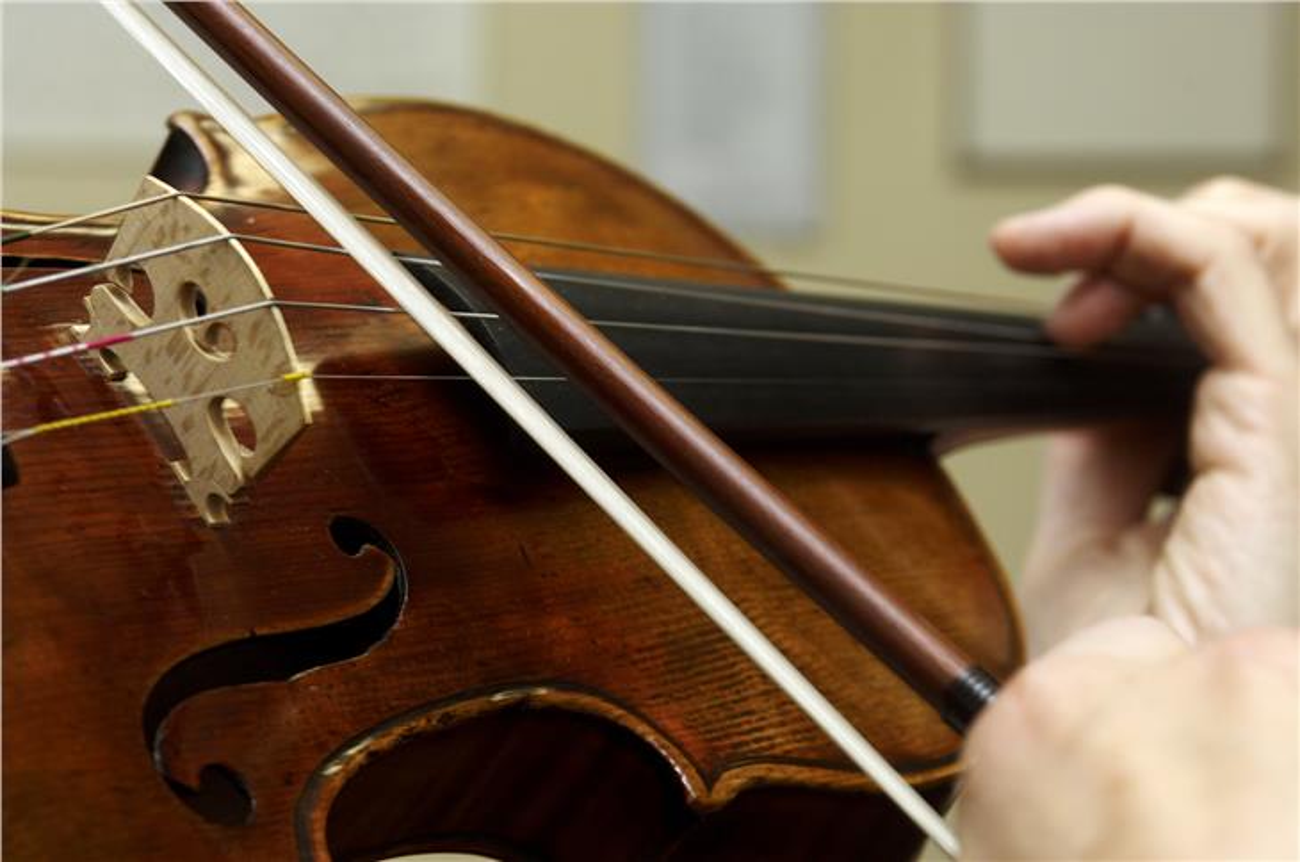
Operator: how far the f-hole at (268, 666) from the violin bridge at (198, 348)
Answer in millimeters. Digits only.
Robot: 38
